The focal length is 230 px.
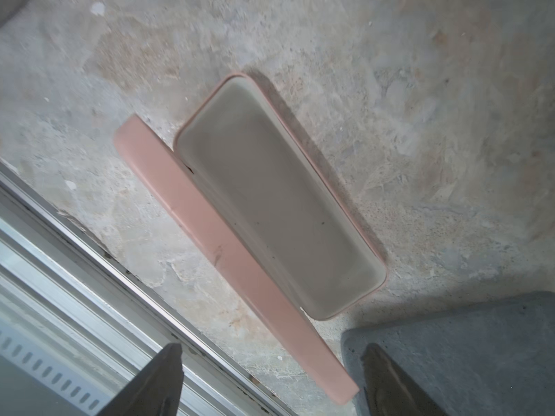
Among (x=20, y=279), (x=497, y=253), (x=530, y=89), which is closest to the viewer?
(x=530, y=89)

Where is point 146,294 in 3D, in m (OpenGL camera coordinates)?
(-0.117, -0.072, -0.203)

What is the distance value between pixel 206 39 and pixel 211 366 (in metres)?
0.25

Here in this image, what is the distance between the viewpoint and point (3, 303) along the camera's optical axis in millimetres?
203

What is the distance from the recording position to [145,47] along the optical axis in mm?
156

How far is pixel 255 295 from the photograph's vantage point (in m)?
0.10

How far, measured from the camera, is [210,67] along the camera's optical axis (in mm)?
156

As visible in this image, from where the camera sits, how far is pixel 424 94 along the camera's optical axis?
15.4cm

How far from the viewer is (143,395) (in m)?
0.06

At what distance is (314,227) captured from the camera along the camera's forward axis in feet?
0.59

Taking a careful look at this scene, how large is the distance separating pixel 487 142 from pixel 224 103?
0.18 meters

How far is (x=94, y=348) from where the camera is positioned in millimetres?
215

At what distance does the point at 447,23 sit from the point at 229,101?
0.14 m

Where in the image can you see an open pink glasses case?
(279, 205)

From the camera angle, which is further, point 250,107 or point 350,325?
point 350,325

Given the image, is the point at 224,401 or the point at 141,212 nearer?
the point at 141,212

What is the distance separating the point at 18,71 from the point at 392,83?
0.26 metres

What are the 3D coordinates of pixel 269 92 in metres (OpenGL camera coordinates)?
(-0.006, 0.072, -0.159)
